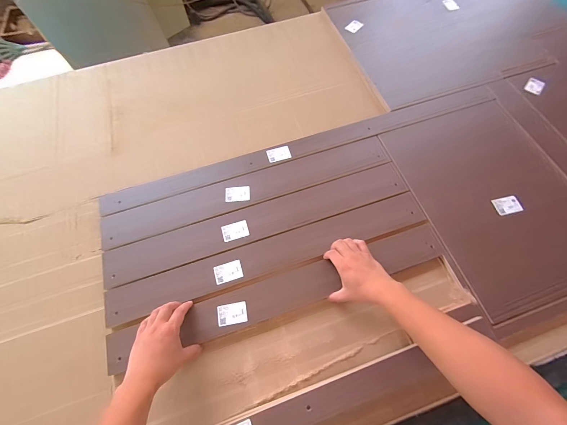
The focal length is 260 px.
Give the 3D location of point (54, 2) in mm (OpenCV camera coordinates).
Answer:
(-1522, -1393, 1694)

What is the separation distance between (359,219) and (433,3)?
1.032 meters

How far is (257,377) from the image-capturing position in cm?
51.1

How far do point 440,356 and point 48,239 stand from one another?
2.861 feet

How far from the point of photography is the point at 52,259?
2.024 ft

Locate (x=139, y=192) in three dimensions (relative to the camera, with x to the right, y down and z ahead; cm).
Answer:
(-38.4, -5.4, 68.0)

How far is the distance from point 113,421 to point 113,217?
0.447 m

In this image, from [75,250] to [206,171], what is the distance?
37.3cm

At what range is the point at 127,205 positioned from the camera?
66.5 centimetres

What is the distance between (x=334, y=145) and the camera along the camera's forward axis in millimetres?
725

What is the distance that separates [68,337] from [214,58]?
91.6 centimetres

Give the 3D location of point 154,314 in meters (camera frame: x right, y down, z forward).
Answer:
(-0.251, 0.200, 0.497)

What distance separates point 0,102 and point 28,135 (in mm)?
233

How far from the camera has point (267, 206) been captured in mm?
634

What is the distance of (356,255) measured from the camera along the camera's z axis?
20.63 inches

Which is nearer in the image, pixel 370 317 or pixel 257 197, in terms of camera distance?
pixel 370 317

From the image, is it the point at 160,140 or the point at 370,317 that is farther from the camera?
the point at 160,140

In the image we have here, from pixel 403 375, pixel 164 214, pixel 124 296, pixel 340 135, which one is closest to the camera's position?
pixel 403 375

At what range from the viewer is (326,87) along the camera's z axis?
82.0 centimetres

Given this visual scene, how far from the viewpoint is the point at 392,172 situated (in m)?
0.675

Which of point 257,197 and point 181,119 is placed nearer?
point 257,197

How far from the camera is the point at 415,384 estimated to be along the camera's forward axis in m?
0.496

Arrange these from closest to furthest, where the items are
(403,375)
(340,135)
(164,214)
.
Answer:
(403,375), (164,214), (340,135)
